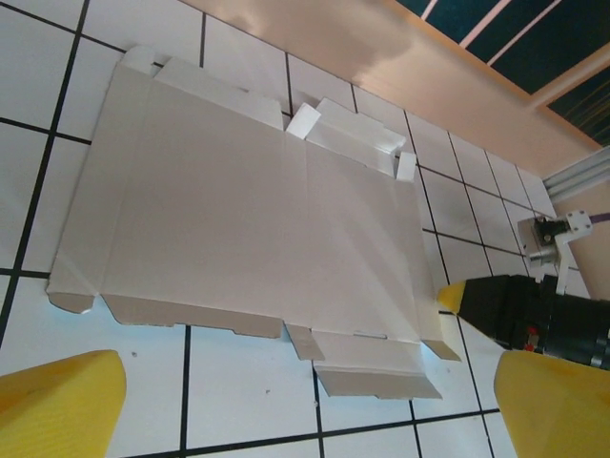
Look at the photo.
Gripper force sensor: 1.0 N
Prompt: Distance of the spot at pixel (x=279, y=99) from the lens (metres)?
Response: 0.401 meters

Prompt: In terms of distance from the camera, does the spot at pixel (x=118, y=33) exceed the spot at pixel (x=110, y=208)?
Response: yes

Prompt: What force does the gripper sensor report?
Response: 1.0 N

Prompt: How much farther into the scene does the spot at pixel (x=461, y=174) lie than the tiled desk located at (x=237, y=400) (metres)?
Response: 0.314 meters

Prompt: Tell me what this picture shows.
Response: It shows an unfolded cardboard box lying flat on a white tiled surface, with robot gripper parts around it.

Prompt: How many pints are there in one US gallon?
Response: There are eight US pints in one US gallon.

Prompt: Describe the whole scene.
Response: A flattened cardboard box with its flaps spread out lies on white tiles with dark lines between them. Yellow gripper fingertips show at the lower corners, and a black robot arm part with a yellow tip is on the right. A peach-coloured surface and some dark panels are visible at the top right.

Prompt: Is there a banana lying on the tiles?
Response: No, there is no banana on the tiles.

